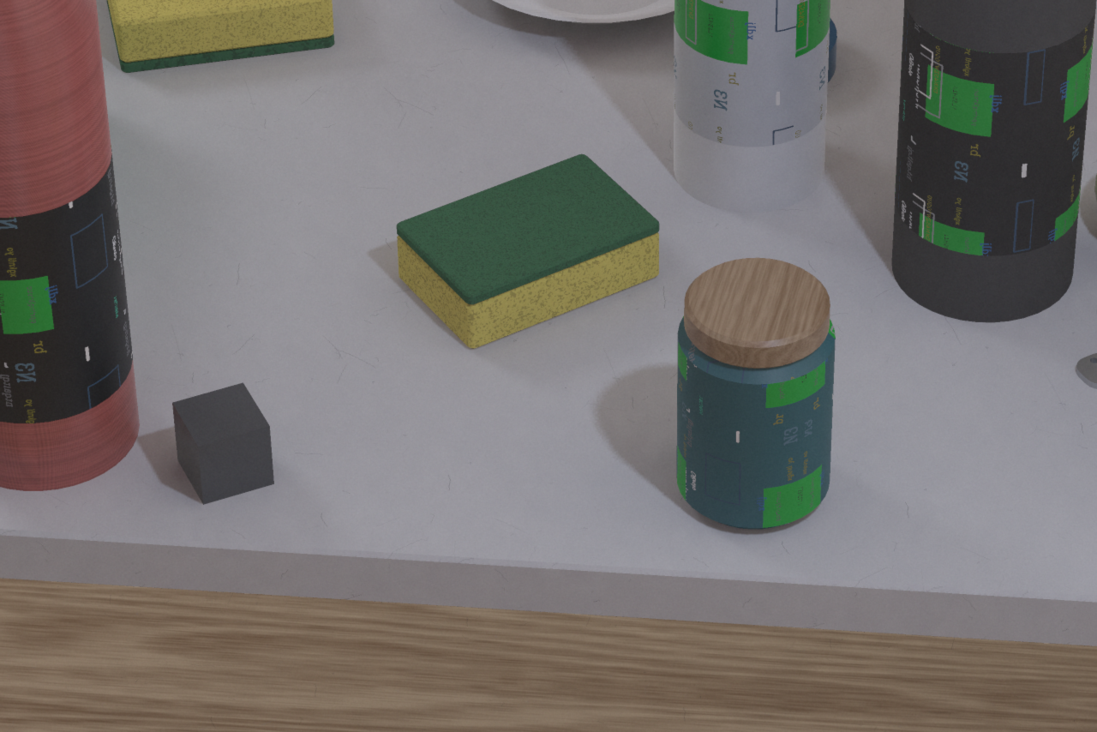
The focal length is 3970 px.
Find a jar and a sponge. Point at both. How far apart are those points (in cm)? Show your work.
Jar: at (755, 393), depth ≈ 172.8 cm
Sponge: at (528, 250), depth ≈ 189.4 cm
Gap across the image ≈ 12.0 cm
Depth gap = 189.4 - 172.8 = 16.6 cm
Distance = sqrt(gap across the image^2 + depth gap^2) = sqrt(12.0^2 + 16.6^2) = 20.5 cm
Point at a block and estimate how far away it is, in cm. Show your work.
Position in the image: (223, 443)
Edges: (209, 392), (238, 494)
Apparent size = sqrt((238 - 209)^2 + (494 - 392)^2) = 106 px
True size ≈ 4.8 cm
Depth = focal length * true size / apparent size = 3970 * 4.8 / 106 = 179.8 cm
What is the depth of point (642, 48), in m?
2.09
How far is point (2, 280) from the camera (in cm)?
173.7
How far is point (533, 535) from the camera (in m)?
1.78
